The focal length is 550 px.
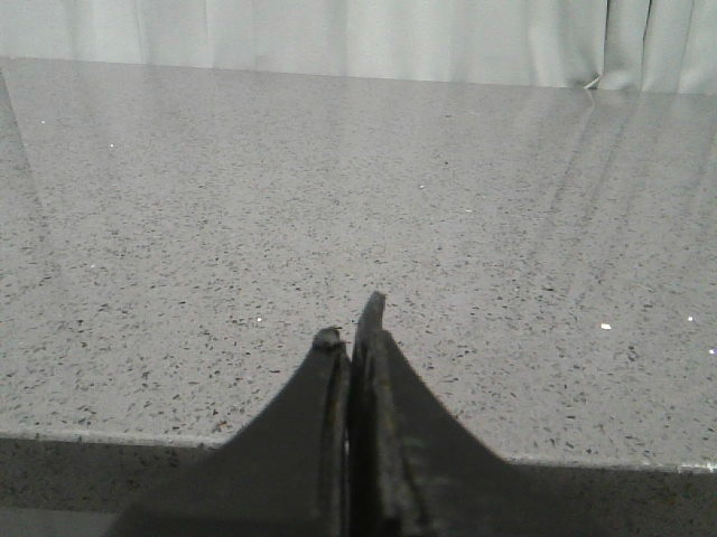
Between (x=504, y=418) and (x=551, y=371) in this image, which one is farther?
(x=551, y=371)

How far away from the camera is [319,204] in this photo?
0.369 metres

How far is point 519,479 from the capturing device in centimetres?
6.7

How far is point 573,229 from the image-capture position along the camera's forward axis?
0.349 metres

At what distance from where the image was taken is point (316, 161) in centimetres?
44.3

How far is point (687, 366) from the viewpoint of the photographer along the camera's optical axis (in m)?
0.235

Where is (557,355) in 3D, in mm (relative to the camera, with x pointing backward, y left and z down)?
(-237, -85, 48)

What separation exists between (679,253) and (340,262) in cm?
20.2

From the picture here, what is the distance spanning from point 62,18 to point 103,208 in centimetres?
53.1

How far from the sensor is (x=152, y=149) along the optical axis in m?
0.449

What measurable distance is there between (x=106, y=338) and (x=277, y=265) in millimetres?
91

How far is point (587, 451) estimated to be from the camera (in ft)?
0.625

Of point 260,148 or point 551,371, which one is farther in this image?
point 260,148

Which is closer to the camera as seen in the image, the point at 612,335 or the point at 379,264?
the point at 612,335

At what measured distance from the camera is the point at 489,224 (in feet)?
1.156

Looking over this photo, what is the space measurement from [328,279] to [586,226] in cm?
18.0

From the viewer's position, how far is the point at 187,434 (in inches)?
7.44

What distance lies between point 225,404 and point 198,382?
0.056 feet

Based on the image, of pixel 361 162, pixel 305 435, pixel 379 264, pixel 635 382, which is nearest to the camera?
pixel 305 435

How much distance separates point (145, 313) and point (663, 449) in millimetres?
214

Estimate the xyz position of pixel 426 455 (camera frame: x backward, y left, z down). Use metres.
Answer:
(-0.071, -0.009, 0.027)

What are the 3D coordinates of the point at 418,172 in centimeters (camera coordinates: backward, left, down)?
(-43.0, -4.6, -5.6)

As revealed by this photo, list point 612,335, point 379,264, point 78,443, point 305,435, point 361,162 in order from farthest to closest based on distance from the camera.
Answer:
1. point 361,162
2. point 379,264
3. point 612,335
4. point 78,443
5. point 305,435
